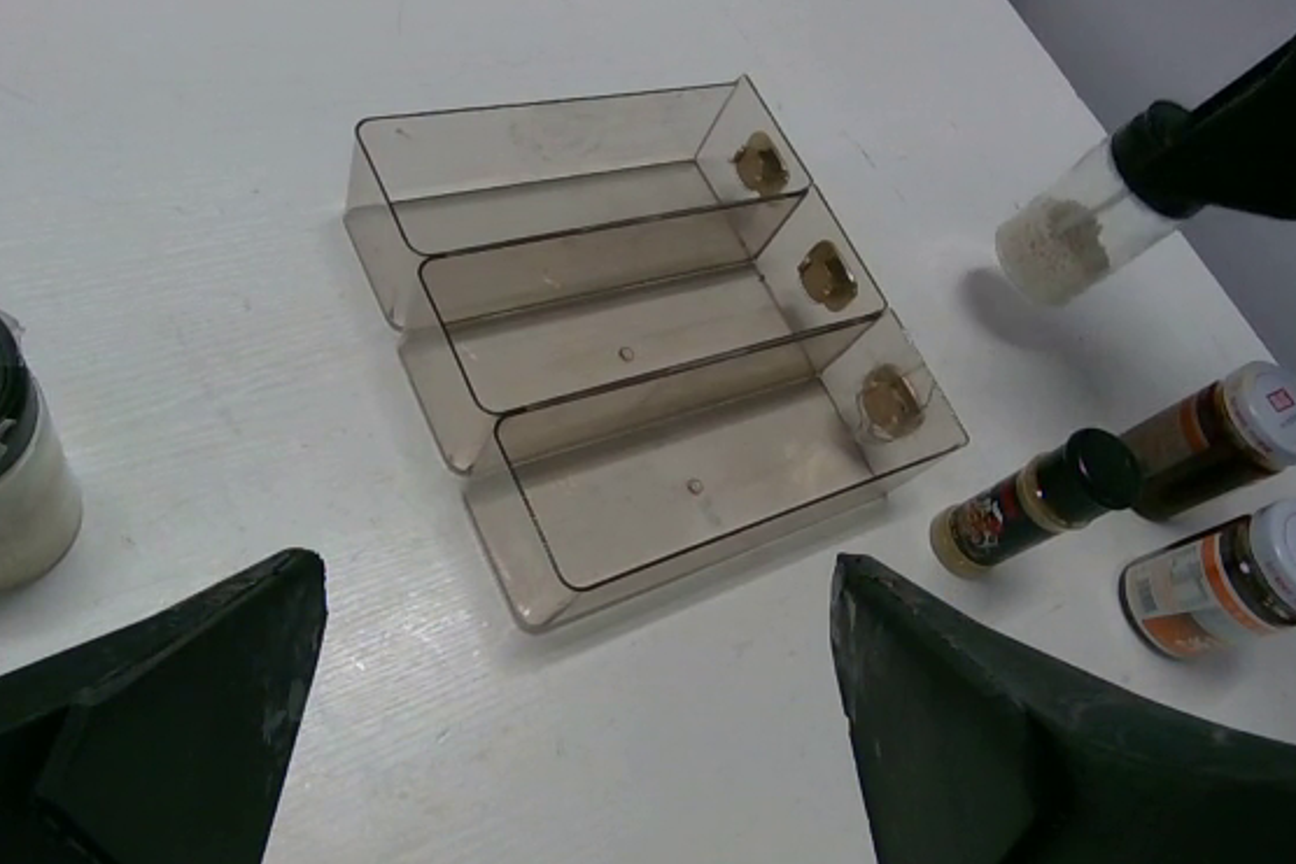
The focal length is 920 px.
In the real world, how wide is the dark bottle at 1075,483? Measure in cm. Approximately 3.4 centimetres.
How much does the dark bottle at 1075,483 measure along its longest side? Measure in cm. Approximately 10.9 centimetres.
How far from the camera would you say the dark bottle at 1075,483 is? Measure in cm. Approximately 41.1 centimetres.
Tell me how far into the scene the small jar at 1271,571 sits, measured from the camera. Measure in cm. Approximately 44.8 centimetres.
